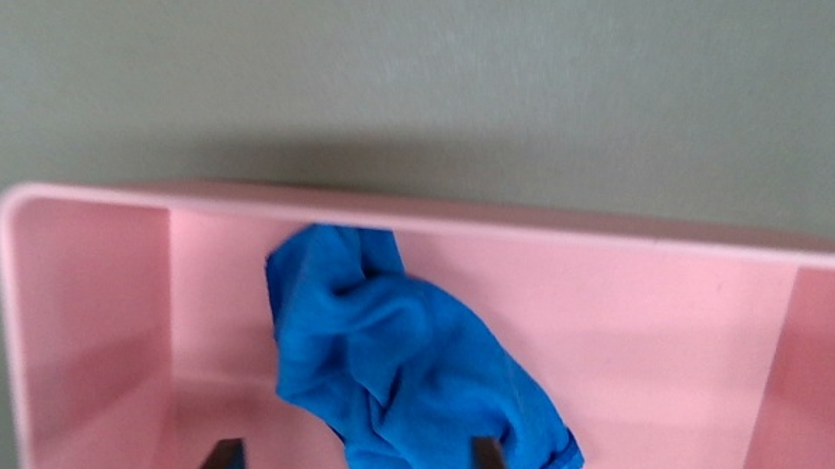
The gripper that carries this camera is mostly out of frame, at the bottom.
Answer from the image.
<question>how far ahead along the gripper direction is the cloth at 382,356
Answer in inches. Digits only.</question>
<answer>2.9</answer>
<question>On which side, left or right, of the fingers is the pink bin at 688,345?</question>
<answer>right</answer>
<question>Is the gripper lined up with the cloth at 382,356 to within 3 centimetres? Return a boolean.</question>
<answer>true</answer>
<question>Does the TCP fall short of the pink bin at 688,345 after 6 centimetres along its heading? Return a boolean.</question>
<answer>true</answer>
